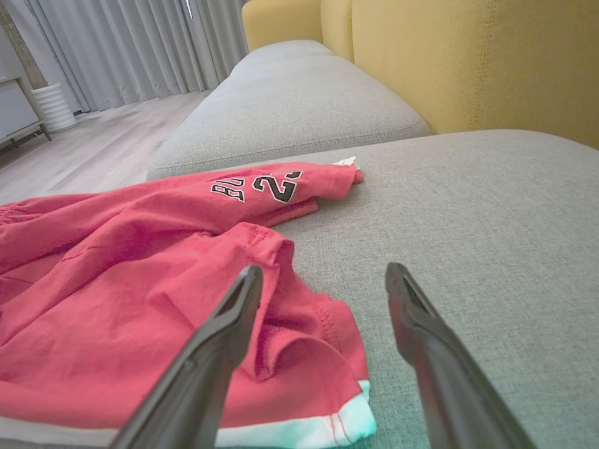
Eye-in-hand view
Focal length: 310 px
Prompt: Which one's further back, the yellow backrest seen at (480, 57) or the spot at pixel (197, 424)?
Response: The yellow backrest seen at (480, 57).

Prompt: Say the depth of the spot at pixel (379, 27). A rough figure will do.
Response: Approx. 0.93 metres.

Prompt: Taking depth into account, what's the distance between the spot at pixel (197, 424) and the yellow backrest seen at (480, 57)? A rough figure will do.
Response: Approx. 0.58 metres.

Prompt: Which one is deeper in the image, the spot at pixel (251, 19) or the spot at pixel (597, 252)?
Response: The spot at pixel (251, 19).

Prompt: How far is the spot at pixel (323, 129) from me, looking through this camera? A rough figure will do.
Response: Approx. 0.57 metres.

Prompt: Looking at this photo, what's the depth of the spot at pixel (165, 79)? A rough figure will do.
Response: Approx. 3.29 metres.

